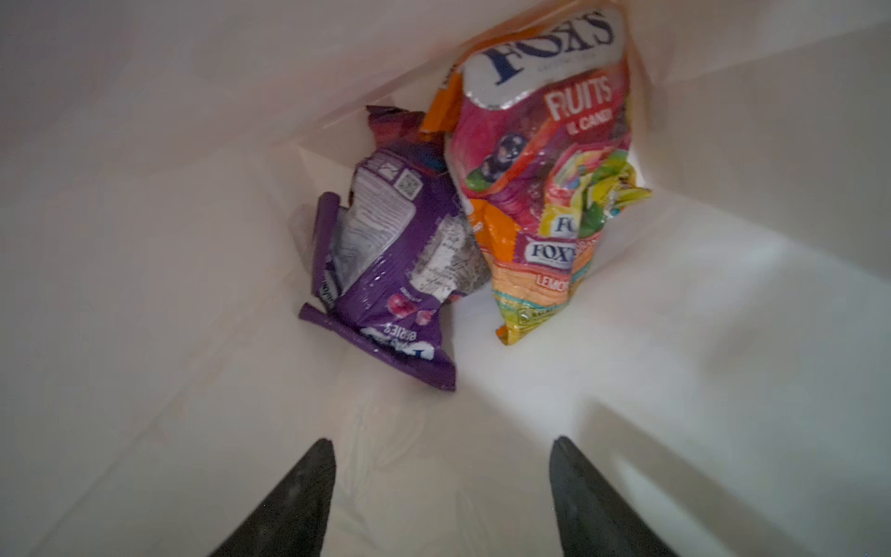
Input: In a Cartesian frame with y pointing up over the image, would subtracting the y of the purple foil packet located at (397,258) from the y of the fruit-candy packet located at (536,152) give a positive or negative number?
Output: positive
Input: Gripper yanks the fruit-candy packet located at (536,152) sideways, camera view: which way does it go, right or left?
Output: left
